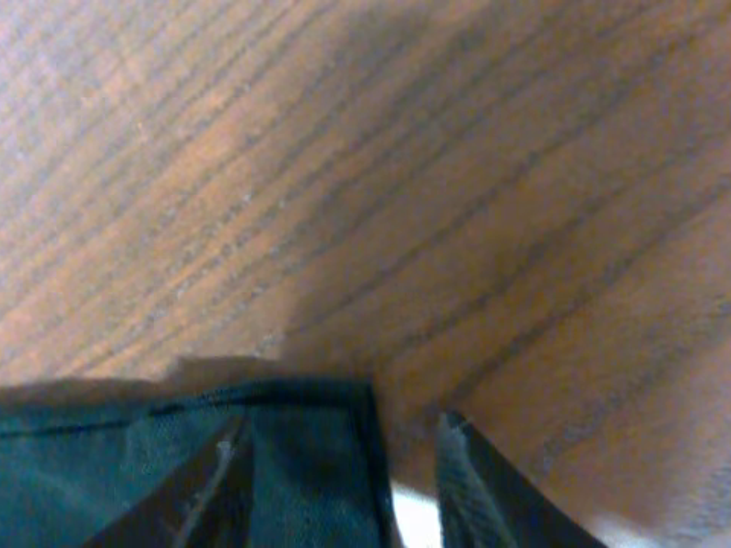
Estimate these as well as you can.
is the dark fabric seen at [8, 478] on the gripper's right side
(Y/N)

N.

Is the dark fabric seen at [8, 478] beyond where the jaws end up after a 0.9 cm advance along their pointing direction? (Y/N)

Y.

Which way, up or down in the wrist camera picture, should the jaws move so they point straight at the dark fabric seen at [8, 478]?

down

